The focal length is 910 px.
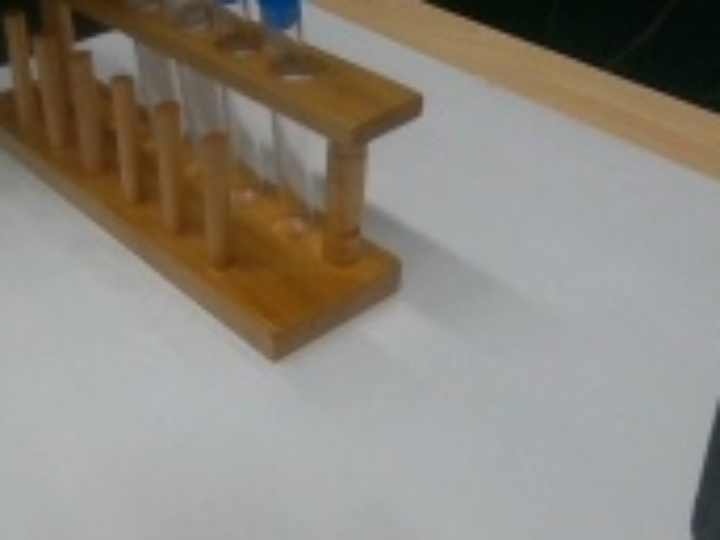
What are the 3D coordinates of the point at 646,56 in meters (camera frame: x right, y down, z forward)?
(0.436, -0.335, 1.585)

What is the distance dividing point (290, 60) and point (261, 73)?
1.4 centimetres

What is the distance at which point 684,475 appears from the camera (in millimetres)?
313

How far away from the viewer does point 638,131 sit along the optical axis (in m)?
0.532

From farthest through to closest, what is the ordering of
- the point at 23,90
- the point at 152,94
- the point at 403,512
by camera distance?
1. the point at 23,90
2. the point at 152,94
3. the point at 403,512

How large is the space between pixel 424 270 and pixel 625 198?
0.109m

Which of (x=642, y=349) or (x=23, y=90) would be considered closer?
(x=642, y=349)

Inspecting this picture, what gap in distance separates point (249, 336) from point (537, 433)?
105mm

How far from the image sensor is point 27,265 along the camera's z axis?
14.52 inches

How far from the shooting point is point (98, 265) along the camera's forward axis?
1.223ft

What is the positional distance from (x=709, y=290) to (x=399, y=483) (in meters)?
0.164

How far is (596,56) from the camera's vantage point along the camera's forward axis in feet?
5.251

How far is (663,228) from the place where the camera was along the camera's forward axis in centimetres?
42.5

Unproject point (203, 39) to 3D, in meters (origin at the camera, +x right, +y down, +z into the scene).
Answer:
(-0.062, -0.090, 0.356)

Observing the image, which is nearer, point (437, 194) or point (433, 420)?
point (433, 420)

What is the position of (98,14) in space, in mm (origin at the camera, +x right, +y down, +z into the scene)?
(-113, -112, 386)

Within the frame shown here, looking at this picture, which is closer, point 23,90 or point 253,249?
point 253,249

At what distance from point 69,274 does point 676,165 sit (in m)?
0.287

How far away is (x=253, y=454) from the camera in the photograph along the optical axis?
30.0 cm

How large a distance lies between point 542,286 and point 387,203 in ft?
0.266

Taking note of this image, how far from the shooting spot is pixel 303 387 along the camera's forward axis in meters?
0.327

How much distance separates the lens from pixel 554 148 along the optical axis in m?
0.475

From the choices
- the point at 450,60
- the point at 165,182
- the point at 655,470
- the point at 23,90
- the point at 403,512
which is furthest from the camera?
the point at 450,60
